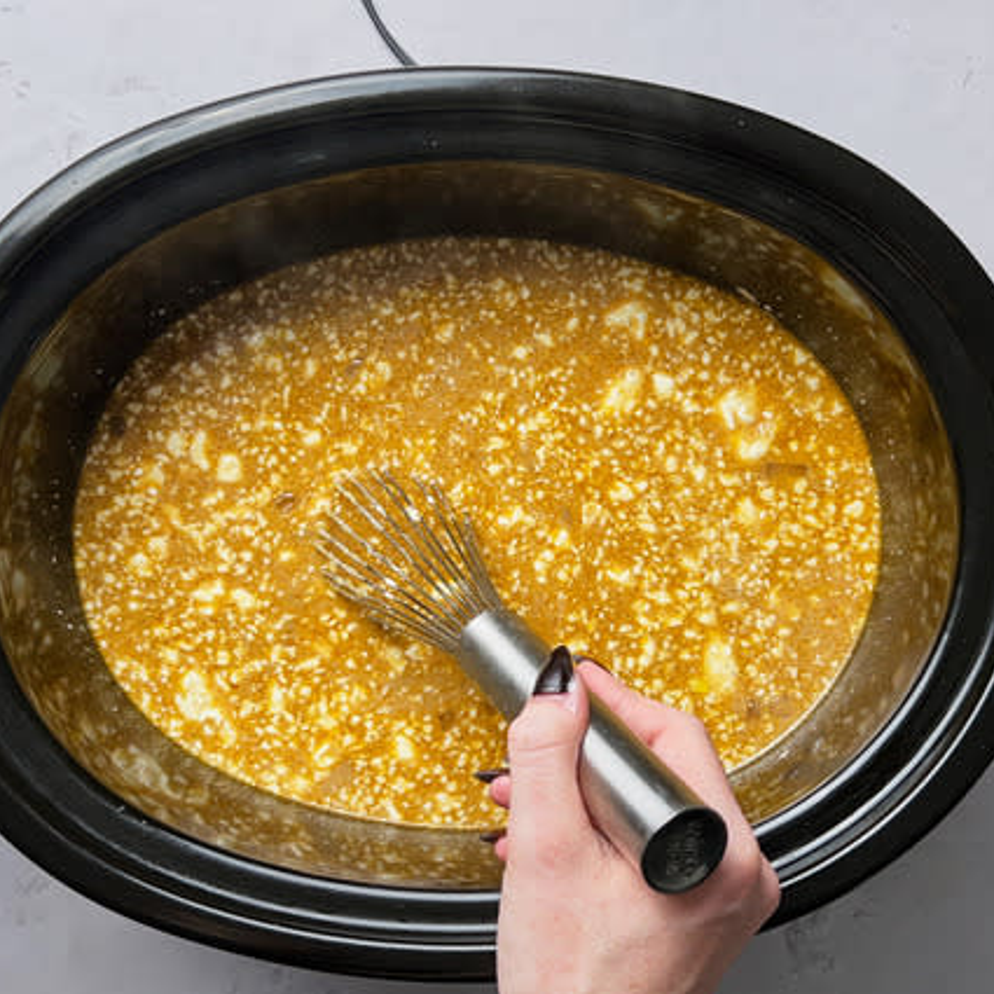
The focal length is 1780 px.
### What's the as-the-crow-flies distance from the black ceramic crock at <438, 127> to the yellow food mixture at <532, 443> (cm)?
12.3 cm.

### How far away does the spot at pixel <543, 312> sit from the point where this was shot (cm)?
61.5 cm.

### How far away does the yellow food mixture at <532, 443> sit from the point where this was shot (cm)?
61.3 cm.

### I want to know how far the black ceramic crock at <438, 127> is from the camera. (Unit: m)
0.538 m.

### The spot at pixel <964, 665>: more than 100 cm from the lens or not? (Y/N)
N.

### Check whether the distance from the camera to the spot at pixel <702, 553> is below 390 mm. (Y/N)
N.

